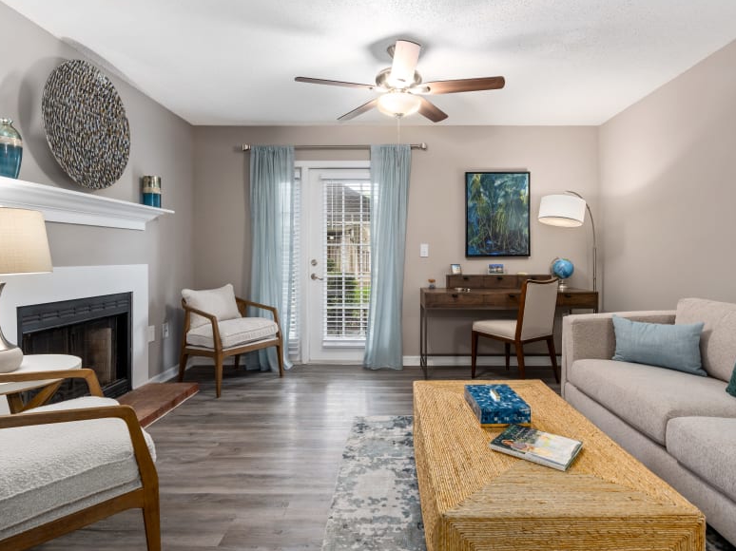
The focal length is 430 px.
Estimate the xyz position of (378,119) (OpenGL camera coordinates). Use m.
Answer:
(0.11, 1.51, -4.16)

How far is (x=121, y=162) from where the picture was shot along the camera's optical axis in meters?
3.13

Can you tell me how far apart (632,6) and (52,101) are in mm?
3277

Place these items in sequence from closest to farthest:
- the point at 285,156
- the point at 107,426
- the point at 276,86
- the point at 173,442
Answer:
the point at 107,426, the point at 173,442, the point at 276,86, the point at 285,156

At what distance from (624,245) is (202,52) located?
3.76 metres

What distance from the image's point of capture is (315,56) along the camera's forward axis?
9.51 feet

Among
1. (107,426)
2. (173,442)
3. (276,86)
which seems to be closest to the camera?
(107,426)

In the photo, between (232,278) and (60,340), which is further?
(232,278)

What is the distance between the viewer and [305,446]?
2469mm

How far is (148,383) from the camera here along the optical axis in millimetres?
3628

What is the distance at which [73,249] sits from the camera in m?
2.77

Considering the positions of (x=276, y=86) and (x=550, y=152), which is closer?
(x=276, y=86)

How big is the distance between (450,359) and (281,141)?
9.14 ft

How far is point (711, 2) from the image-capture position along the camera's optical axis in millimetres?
2243

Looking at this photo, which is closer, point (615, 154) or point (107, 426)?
point (107, 426)

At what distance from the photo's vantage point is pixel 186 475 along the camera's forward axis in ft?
7.01

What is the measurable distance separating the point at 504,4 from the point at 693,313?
6.77ft

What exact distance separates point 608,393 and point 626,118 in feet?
9.00

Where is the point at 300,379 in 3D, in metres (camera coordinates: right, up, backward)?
(-0.60, -0.93, -3.87)

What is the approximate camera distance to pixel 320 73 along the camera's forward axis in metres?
3.17

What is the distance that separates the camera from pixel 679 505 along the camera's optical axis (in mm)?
1134

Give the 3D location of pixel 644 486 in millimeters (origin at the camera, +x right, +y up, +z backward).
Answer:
(791, -605, -1228)

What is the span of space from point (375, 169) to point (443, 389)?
2.68 metres
